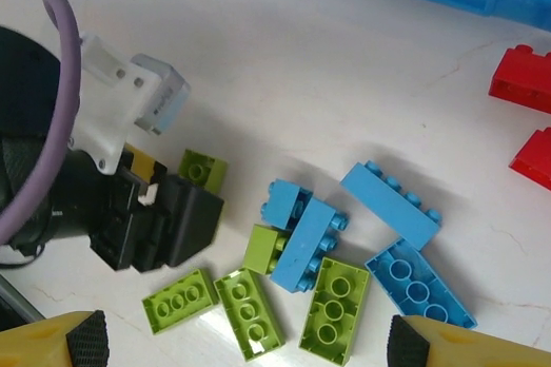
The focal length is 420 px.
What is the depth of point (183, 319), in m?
0.33
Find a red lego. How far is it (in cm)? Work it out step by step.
Location: (543, 83)
Endpoints: (532, 108), (549, 52)
Apparent size = √((549 - 532)² + (108 - 52)²) = 59 px
Actual size ≈ 3.3 cm
Distance from the camera = focal length · actual size / apparent size = 420 · 3.3 / 59 = 23.5 cm
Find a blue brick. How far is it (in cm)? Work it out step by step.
Location: (378, 190)
Endpoints: (351, 170), (433, 235)
Apparent size = √((433 - 351)² + (235 - 170)²) = 105 px
Actual size ≈ 6.2 cm
Distance from the camera = focal length · actual size / apparent size = 420 · 6.2 / 105 = 24.8 cm
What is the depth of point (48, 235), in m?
0.24
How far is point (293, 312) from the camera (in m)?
0.30
